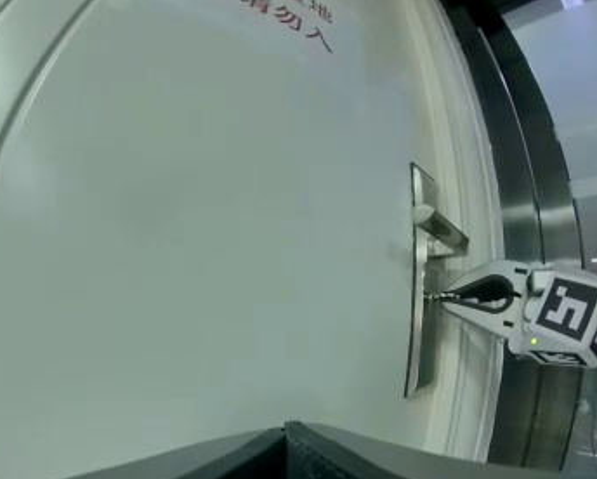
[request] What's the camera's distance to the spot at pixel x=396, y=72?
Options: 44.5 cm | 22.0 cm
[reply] 44.5 cm
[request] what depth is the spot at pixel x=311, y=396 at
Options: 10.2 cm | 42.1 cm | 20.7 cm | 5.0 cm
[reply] 20.7 cm
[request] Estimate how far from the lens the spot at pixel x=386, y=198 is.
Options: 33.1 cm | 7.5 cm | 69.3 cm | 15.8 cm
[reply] 33.1 cm
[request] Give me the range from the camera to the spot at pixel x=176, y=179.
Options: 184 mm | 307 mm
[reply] 184 mm
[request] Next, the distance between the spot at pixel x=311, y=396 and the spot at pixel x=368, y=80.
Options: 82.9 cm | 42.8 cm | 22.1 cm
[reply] 42.8 cm
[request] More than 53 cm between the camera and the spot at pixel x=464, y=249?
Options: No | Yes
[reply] No
